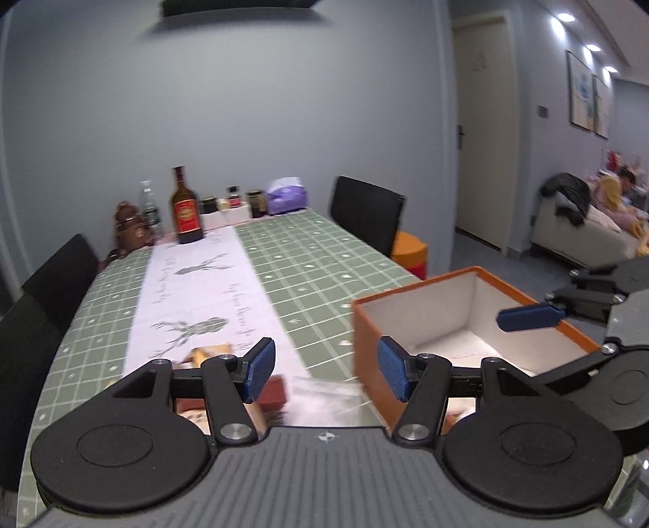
[request] In a Ken Burns effect going from the brown bottle at pixel x=187, y=211 to the purple tissue pack, does the view drift left or right?
[reply] right
[request] If you trim the photo inward from its left edge, which gets cut off first, the purple tissue pack or the brown bottle at pixel x=187, y=211?
[reply] the brown bottle
